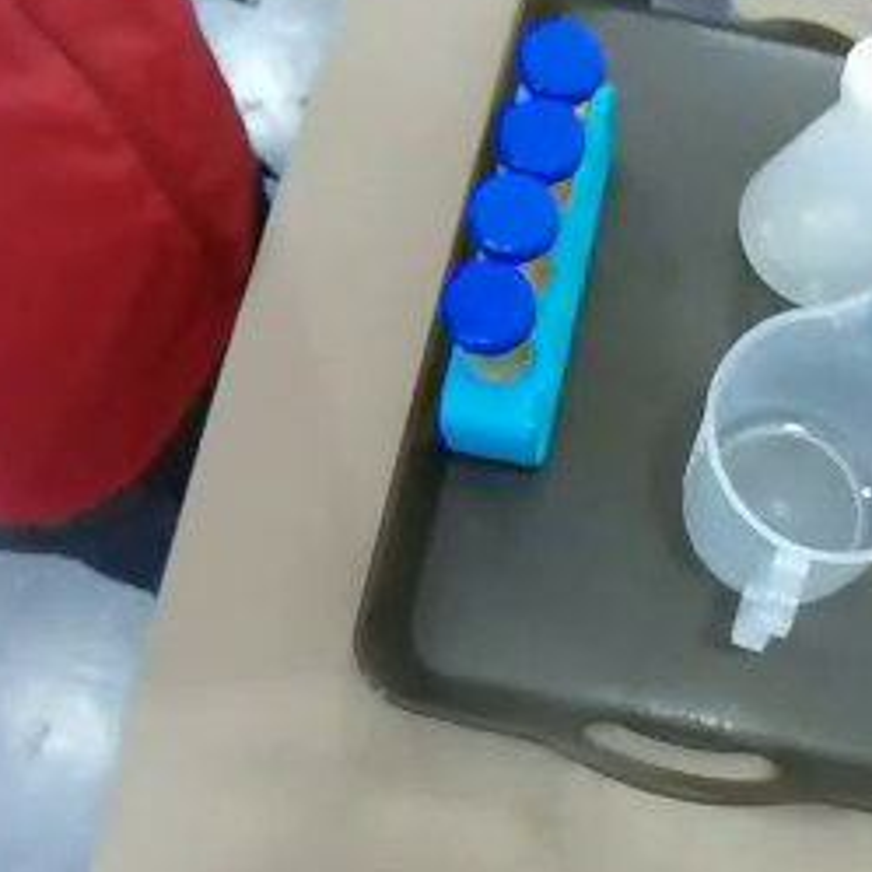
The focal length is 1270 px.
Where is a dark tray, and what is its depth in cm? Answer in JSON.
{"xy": [541, 607], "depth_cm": 54.7}
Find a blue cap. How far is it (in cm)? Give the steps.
Pixel: (485, 299)
Edge pixels: (443, 308), (534, 308)
Apparent size = 534 - 443 = 91 px
Actual size ≈ 3.4 cm
Depth = focal length × actual size / apparent size = 1270 × 3.4 / 91 = 47.5 cm
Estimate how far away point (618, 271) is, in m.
0.58
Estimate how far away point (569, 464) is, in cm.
55.9
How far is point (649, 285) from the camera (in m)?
0.57
